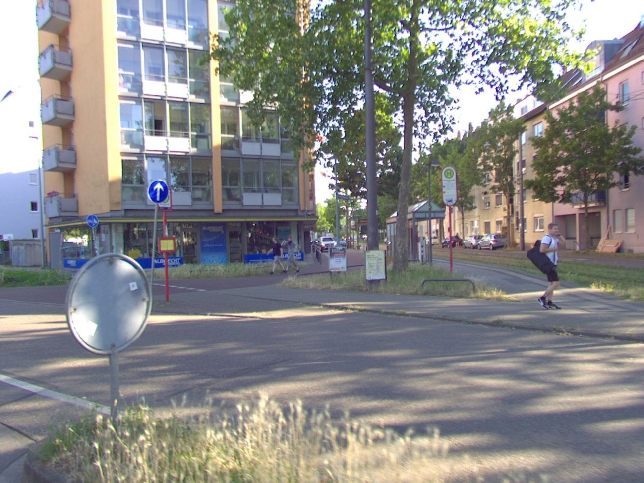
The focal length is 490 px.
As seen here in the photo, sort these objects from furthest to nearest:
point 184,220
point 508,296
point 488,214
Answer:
point 488,214
point 184,220
point 508,296

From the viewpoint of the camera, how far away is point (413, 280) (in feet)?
51.6

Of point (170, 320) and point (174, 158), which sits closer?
point (170, 320)

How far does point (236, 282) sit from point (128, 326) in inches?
384

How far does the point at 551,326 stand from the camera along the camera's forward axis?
7942 millimetres

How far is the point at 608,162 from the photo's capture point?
30106 mm

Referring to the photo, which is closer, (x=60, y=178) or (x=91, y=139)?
(x=91, y=139)

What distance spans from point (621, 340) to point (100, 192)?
83.4 feet

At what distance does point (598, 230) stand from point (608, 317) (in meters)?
39.0

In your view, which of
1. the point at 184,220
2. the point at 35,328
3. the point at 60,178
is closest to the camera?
the point at 35,328

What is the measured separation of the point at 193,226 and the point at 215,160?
5.95 m

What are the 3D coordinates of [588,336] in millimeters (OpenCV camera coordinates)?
(3862, 1347, 7179)

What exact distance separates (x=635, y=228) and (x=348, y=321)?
30135 millimetres

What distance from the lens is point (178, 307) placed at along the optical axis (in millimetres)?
12301

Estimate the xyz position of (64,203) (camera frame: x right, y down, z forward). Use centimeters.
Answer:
(-1481, -212, 2839)

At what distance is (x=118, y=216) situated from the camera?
24.6 m

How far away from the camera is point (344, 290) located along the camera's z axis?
15282mm

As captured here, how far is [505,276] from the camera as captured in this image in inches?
621

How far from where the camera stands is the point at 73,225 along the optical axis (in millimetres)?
26493

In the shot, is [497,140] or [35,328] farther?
[497,140]

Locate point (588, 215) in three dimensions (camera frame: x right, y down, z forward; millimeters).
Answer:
(20787, -1941, 38648)

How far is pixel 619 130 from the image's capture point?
28996 millimetres

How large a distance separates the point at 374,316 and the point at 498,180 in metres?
40.4
